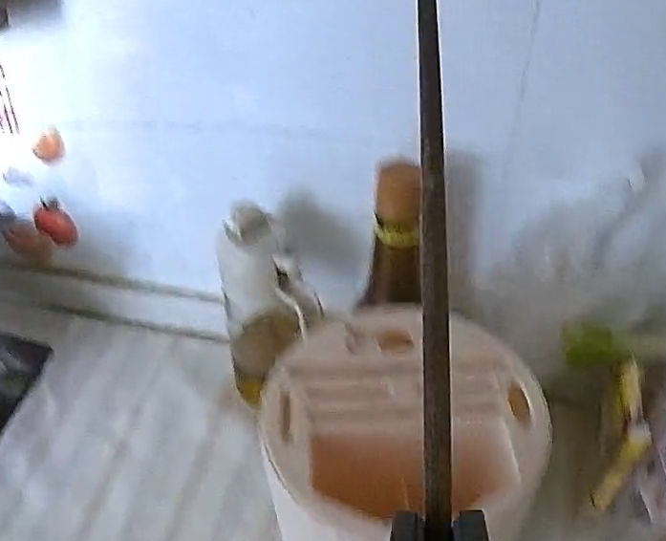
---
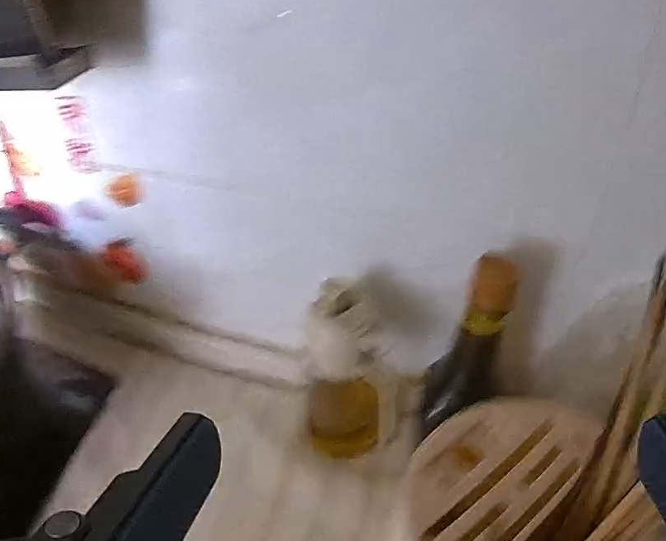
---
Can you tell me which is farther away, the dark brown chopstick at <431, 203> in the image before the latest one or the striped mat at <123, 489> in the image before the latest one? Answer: The striped mat.
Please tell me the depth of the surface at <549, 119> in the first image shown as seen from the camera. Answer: Roughly 0.364 metres.
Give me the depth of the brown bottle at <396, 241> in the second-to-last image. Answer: Roughly 0.394 metres.
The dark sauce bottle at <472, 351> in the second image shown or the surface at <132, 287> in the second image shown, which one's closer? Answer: The dark sauce bottle at <472, 351> in the second image shown.
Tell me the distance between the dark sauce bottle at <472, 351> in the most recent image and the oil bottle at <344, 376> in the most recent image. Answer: Roughly 0.102 metres.
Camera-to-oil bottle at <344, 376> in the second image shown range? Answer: Roughly 0.395 metres.
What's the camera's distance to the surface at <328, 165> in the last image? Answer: Roughly 0.376 metres.
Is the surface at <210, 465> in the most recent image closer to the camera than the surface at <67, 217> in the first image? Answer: Yes.
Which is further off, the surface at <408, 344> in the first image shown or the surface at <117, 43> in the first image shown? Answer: The surface at <117, 43> in the first image shown.
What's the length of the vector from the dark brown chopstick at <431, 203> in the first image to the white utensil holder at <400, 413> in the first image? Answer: Roughly 0.175 metres.
